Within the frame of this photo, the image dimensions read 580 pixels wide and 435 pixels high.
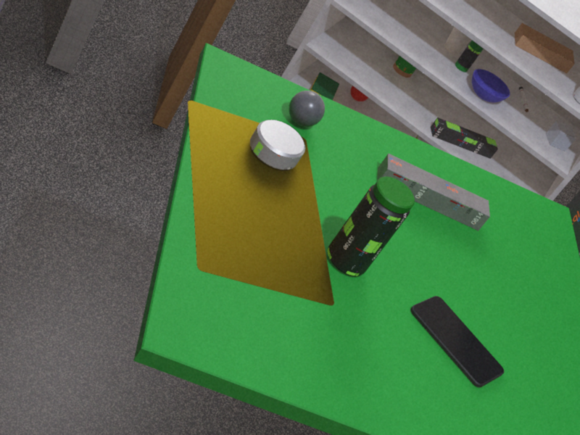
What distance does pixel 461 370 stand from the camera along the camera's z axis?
64.86 inches

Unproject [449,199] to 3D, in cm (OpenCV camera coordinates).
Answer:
(26.9, -3.0, 189.9)

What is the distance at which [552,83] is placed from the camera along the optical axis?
10.110 ft

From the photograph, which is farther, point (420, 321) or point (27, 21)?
point (27, 21)

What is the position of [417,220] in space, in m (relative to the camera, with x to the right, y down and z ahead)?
(0.211, 0.004, 1.872)

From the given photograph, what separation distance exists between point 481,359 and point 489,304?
0.483 feet

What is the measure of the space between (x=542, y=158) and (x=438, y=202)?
131.1cm

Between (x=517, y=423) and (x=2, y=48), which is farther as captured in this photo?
(x=2, y=48)

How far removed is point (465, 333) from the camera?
1702mm

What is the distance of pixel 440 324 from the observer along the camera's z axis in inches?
66.54

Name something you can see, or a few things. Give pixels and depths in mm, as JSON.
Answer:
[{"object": "box", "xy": [437, 193], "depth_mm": 1892}, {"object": "ball", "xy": [307, 109], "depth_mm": 1865}]

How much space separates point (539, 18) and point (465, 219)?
152.2 cm

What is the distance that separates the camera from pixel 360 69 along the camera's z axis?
3.347 metres

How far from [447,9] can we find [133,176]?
0.975m

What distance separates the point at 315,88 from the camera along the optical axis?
11.230 ft

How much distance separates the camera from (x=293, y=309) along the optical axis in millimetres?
1572

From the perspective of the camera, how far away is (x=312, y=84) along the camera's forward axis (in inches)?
137.33

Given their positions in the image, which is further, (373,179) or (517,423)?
(373,179)
